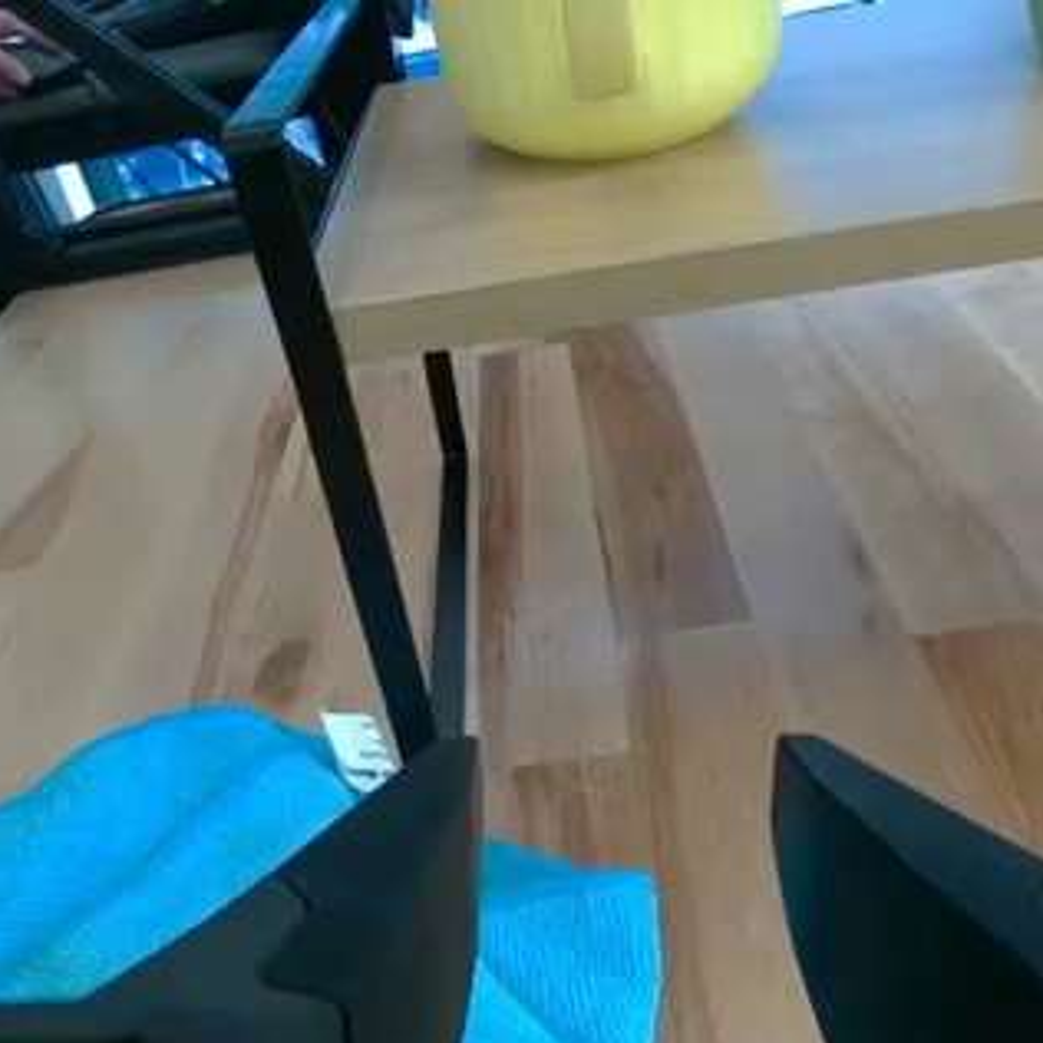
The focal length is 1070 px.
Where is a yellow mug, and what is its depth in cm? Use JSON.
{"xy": [589, 80], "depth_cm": 21.4}
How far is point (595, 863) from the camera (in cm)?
27.4
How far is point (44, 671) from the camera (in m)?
0.375
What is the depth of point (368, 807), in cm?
8.5
